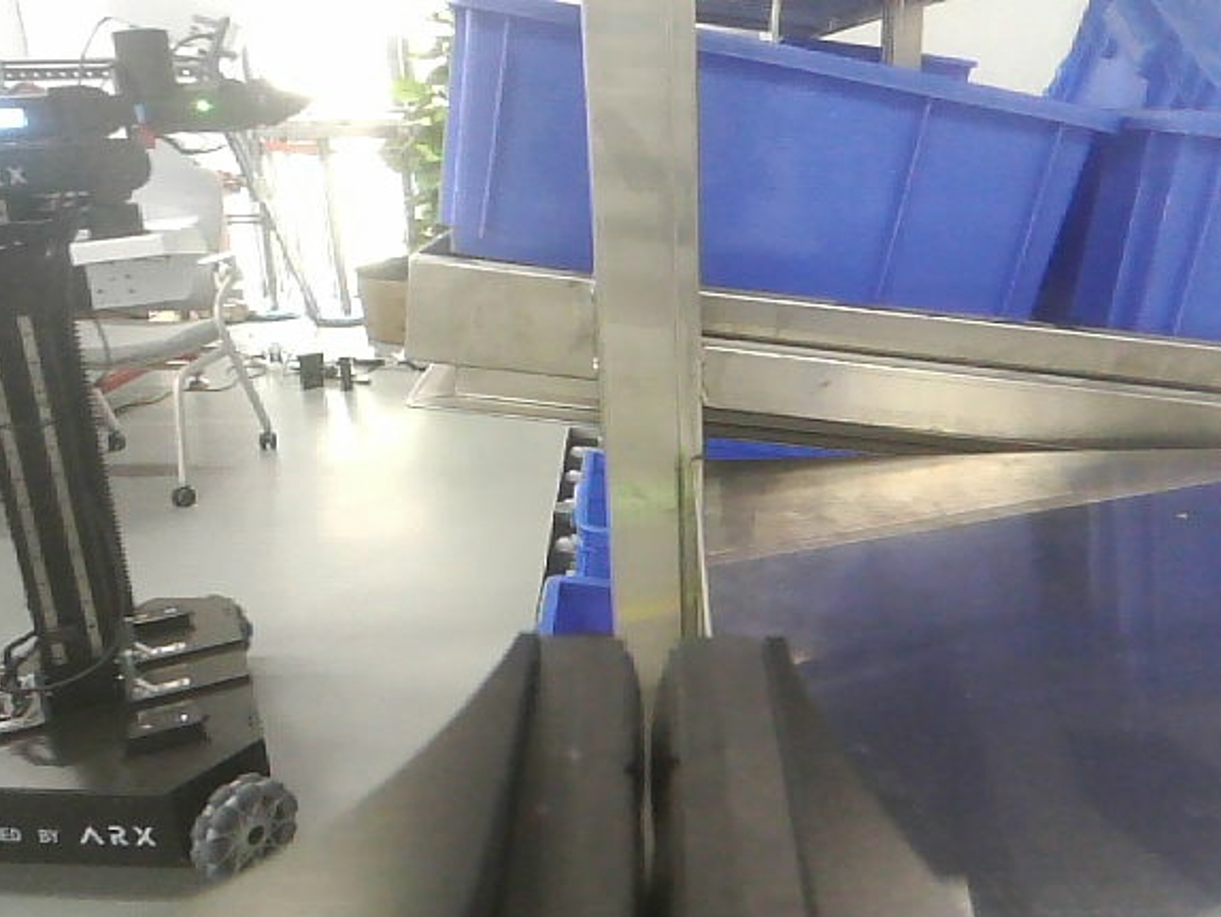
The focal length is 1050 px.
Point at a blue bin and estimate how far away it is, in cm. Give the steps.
Position in the image: (1196, 243)
Endpoints: (1185, 335), (1210, 113)
Apparent size = √((1210 - 1185)² + (335 - 113)²) = 223 px
Actual size ≈ 14.6 cm
Depth = focal length · actual size / apparent size = 1050 · 14.6 / 223 = 68.7 cm
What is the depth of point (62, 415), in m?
1.395
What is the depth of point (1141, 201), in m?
0.721
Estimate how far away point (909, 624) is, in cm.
45.0
